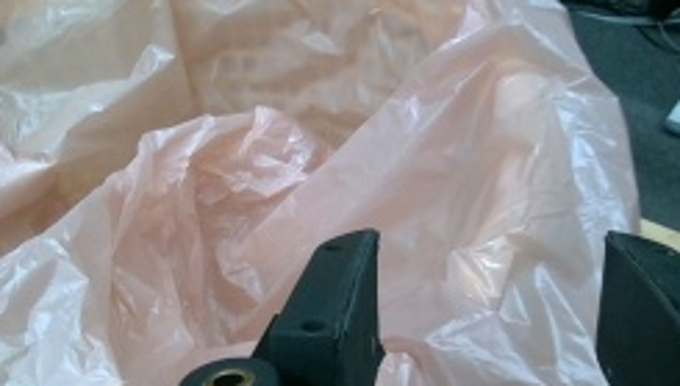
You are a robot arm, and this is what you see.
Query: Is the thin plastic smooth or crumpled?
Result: Crumpled and creased.
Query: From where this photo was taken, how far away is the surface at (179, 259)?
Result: 263 millimeters from the camera.
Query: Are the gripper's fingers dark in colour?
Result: Yes, they are dark.
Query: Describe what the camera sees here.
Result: A large sheet of thin, shiny pale pink plastic, like a bag or liner, fills most of the view. Two dark gripper fingers reach in from the bottom edge. A dark floor or carpet shows at the upper right.
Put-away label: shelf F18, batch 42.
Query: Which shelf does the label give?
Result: Shelf F18.
